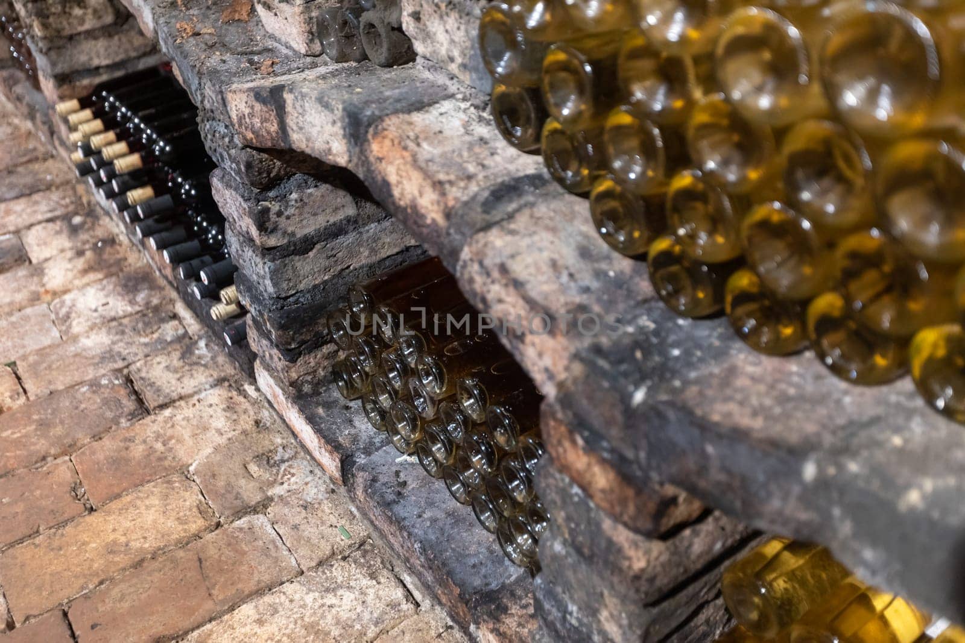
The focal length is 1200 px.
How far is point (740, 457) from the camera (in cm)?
82.1
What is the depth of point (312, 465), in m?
1.442
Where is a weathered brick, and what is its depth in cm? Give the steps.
Location: (166, 442)
Endpoints: (81, 478), (253, 403)
Span in pixels = √((253 - 81)² + (478 - 403)²) = 188 px
Actual span ≈ 23.0 cm
Distance = focal length · actual span / span in pixels = 1200 · 23.0 / 188 = 146.8 cm
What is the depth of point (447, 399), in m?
1.279
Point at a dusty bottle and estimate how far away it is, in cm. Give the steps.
Location: (768, 67)
Endpoints: (731, 14), (803, 117)
Span in pixels = √((803 - 731)² + (117 - 14)²) = 126 px
Actual span ≈ 8.0 cm
Distance = focal length · actual span / span in pixels = 1200 · 8.0 / 126 = 76.2 cm
